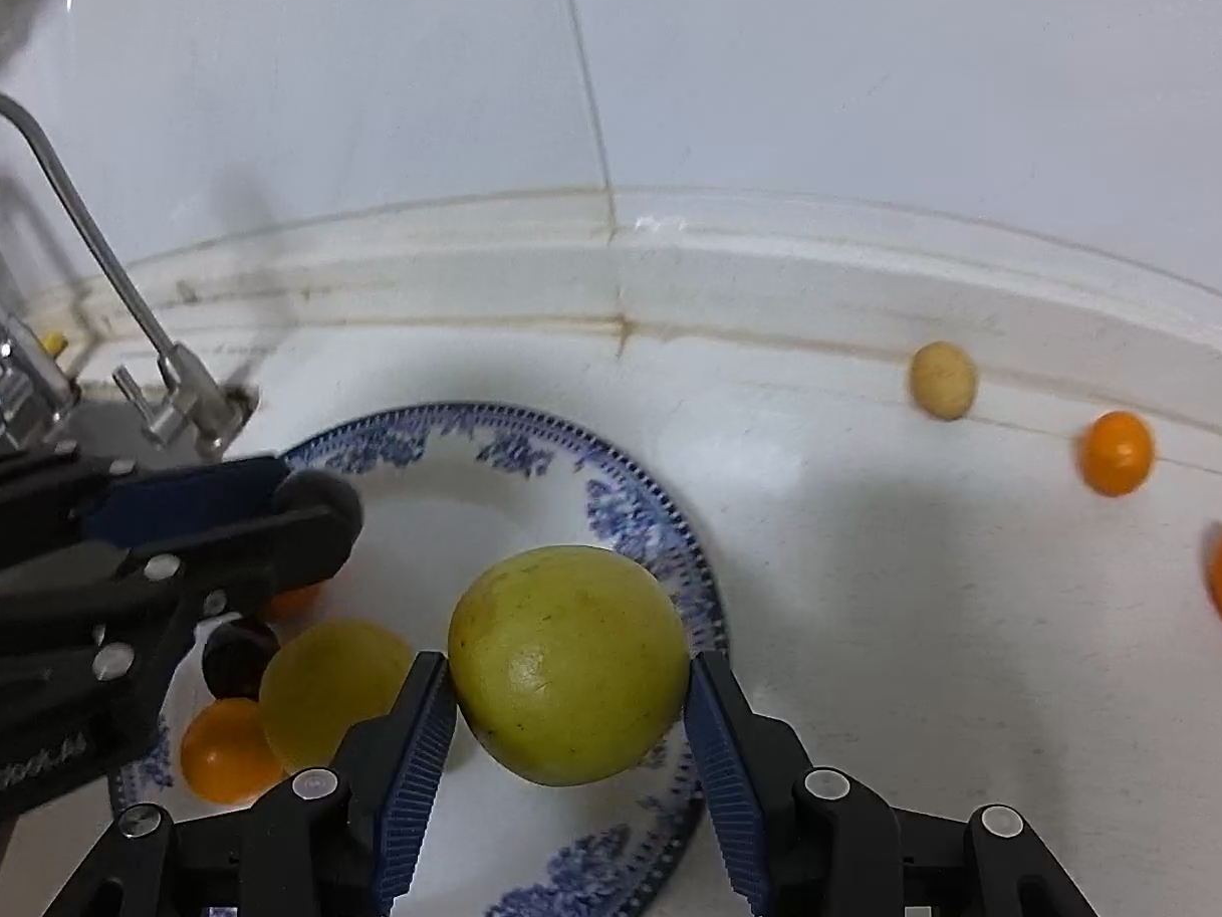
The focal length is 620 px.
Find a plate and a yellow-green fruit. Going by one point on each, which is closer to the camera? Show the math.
Plate: at (529, 880), depth ≈ 13.1 cm
Yellow-green fruit: at (568, 653), depth ≈ 10.1 cm
Compare the depths: 10.1 < 13.1
Closer to the camera: yellow-green fruit
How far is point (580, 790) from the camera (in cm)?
14.5
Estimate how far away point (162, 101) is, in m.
0.24
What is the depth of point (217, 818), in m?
0.07
